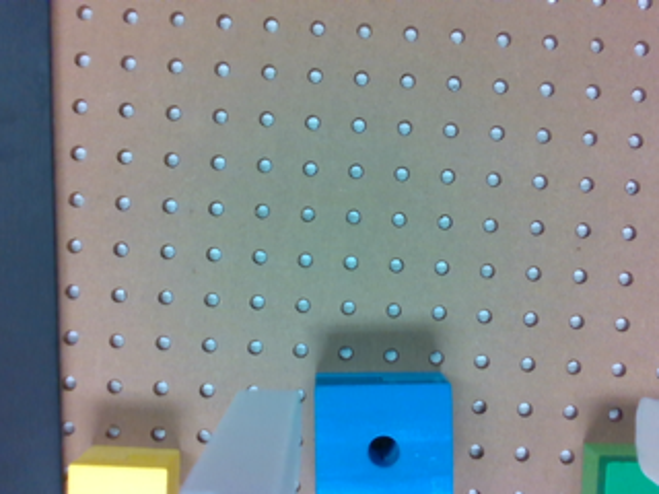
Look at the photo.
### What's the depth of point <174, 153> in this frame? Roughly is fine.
35 cm.

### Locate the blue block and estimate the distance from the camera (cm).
<384, 427>, 32 cm

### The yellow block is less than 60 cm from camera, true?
Yes.

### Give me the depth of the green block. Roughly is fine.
33 cm.

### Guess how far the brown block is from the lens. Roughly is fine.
This photo doesn't show any brown block.

